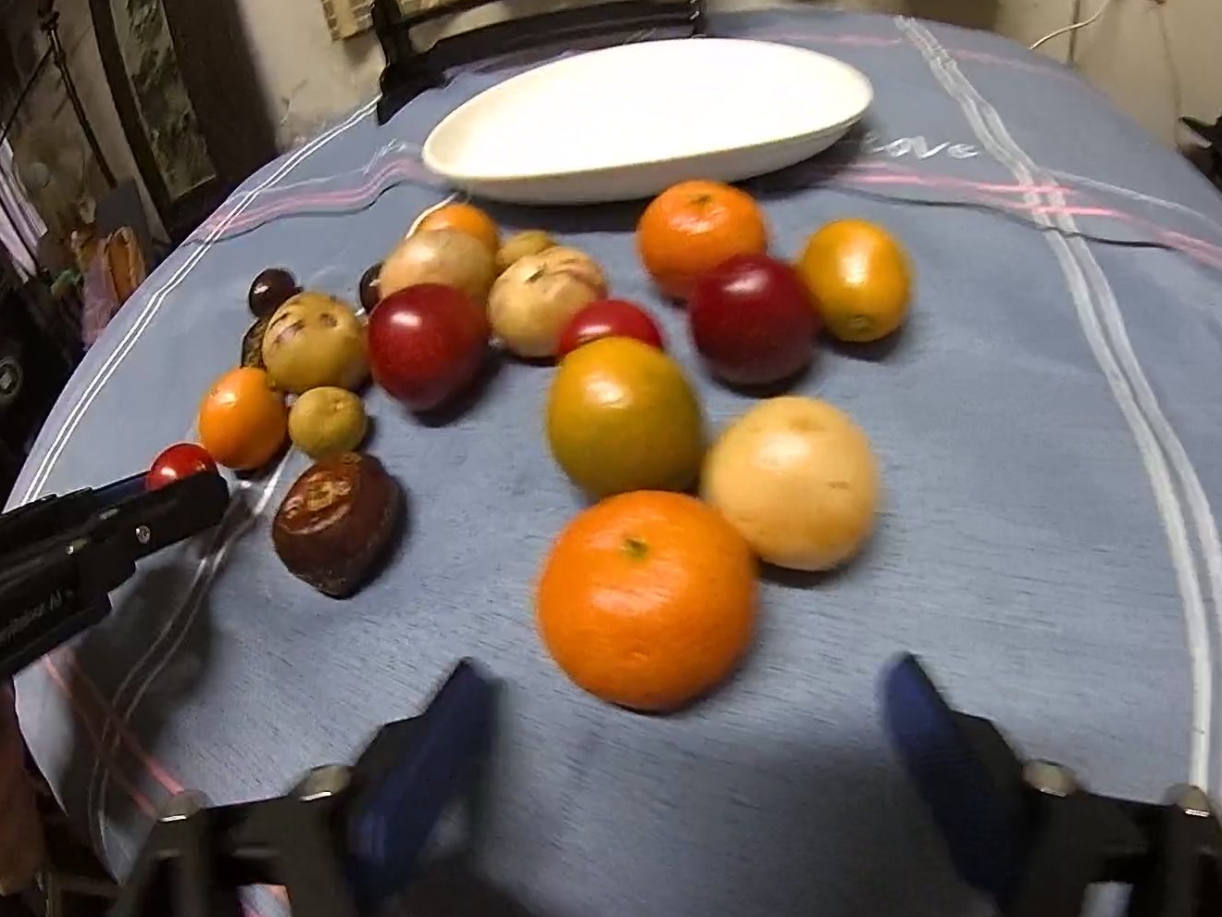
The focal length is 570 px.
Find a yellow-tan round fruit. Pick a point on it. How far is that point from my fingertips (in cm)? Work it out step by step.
Where the fingertips would meet: pixel (692, 668), depth ≈ 12.9 cm
Yellow-tan round fruit: pixel (795, 477), depth ≈ 10.9 cm
Forward = object depth − fingertip depth = 10.9 − 12.9 = -2.0 cm
Right of the fingertips ≈ 2.0 cm
Down from the fingertips ≈ -4.3 cm
Total distance = √(forward² + right² + down²) = √((-2.0)² + 2.0² + (-4.3)²) = 5.1 cm
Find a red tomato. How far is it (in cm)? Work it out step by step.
Pixel: (604, 318)
Edges: (563, 330), (655, 322)
Size in the image = √((655 − 563)² + (330 − 322)²) = 92 px
Physical size ≈ 2.5 cm
Distance from the camera = focal length × physical size ÷ size in the image = 570 × 2.5 ÷ 92 = 15.5 cm
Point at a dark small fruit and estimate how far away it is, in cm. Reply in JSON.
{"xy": [276, 284], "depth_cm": 22.3}
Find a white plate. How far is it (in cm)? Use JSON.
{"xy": [626, 121], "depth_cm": 28.8}
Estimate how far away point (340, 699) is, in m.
0.118
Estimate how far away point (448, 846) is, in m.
0.098
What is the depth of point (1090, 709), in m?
0.100
